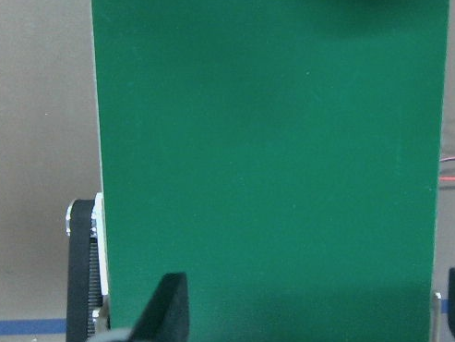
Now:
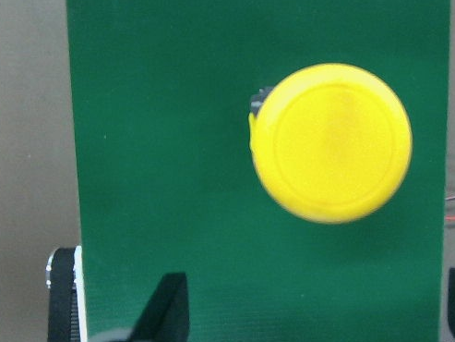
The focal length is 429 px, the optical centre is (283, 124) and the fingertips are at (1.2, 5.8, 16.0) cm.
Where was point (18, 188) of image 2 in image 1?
[35, 145]
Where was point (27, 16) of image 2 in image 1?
out of view
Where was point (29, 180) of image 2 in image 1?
[45, 138]
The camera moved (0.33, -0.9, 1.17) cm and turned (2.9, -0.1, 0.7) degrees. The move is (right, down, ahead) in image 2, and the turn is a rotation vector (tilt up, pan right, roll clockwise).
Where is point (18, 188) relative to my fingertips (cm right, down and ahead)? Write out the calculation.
Match in image 1: (35, 145)
Lens distortion: small
Without the rotation = (35, 145) rotated by (-2.9, 0.1, -0.7) degrees = (35, 170)
Parallax in y = 170 - 188 = -18 px
Pixels from centre = 170 - 124 = 46 px
Depth = (focal length * move down - pixels from centre * move ahead) / parallax = (429 * (-0.9) - 46 * 1.17) / (-18) = (-386.1 - 53.82) / (-18) = -439.92 / (-18) = 24.4 cm
Right of the camera = (x - centre x) * depth / focal length = (18 - 283) * 24.4 / 429 = -15.1 cm
Down from the camera = (y - centre y) * depth / focal length = (188 - 124) * 24.4 / 429 = 3.6 cm
Offset = (right, down, depth) - fingertips = (-15.1, 3.6, 24.4) - (1.2, 5.8, 16.0) = (-16.3, -2.2, 8.4) cm
Between the fingers? no
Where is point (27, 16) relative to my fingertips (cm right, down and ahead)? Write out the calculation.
Match in image 1: out of view, so can't triangulate
Depth ≈ 22.8 cm
Right of the camera = (x - centre x) * depth / focal length = (27 - 283) * 22.8 / 429 = -13.6 cm
Down from the camera = (y - centre y) * depth / focal length = (16 - 124) * 22.8 / 429 = -5.7 cm
Offset = (right, down, depth) - fingertips = (-13.6, -5.7, 22.8) - (1.2, 5.8, 16.0) = (-14.8, -11.5, 6.8) cm
Between the fingers? no
